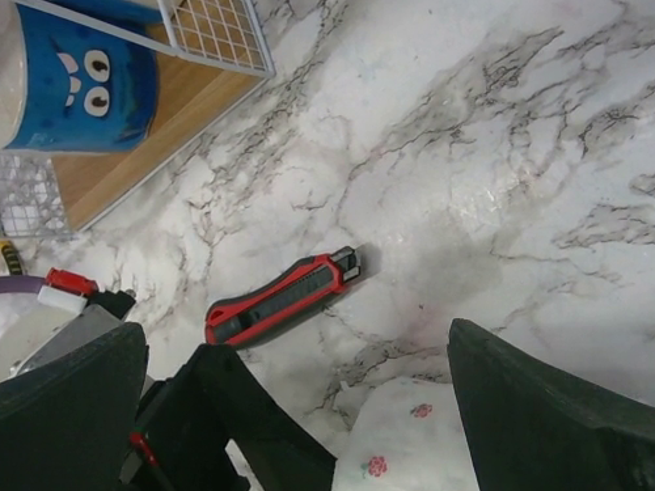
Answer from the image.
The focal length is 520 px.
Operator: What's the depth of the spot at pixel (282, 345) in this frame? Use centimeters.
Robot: Looks like 37.0 cm.
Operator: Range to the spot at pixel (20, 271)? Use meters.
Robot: About 0.614 m from the camera.
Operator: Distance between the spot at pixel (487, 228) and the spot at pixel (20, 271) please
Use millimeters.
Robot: It comes to 573 mm.
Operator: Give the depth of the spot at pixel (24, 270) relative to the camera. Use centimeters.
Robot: The spot at pixel (24, 270) sits about 61.5 cm away.
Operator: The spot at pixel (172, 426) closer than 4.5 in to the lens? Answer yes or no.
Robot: No.
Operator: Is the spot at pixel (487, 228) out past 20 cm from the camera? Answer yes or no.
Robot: Yes.
